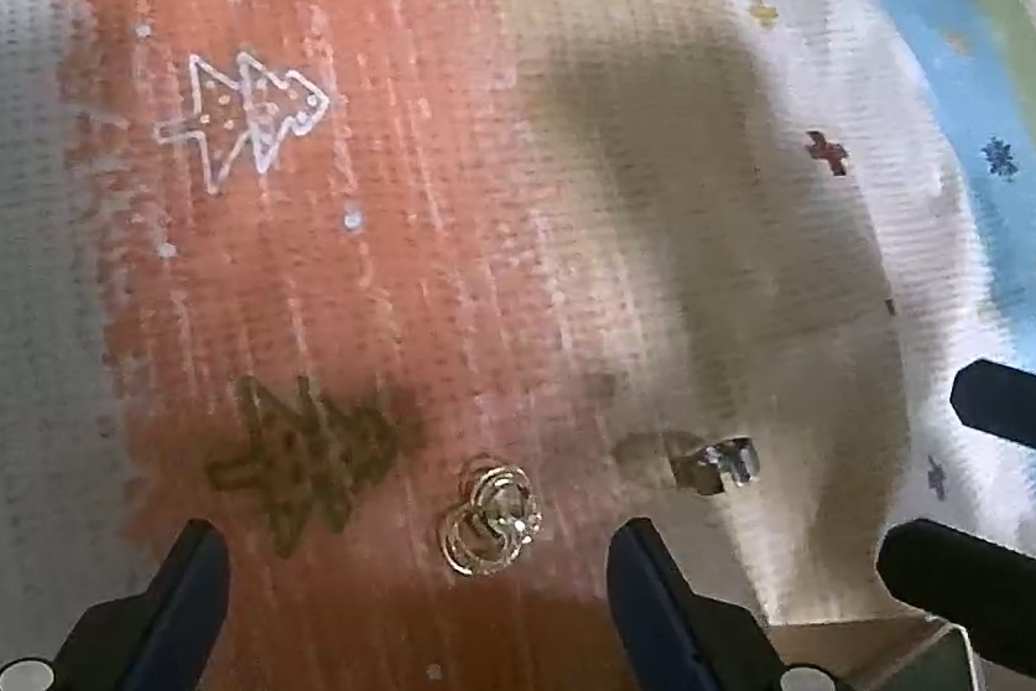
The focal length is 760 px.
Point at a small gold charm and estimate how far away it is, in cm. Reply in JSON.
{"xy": [489, 529], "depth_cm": 17.0}
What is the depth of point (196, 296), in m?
0.160
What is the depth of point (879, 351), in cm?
20.9
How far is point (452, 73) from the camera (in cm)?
18.9
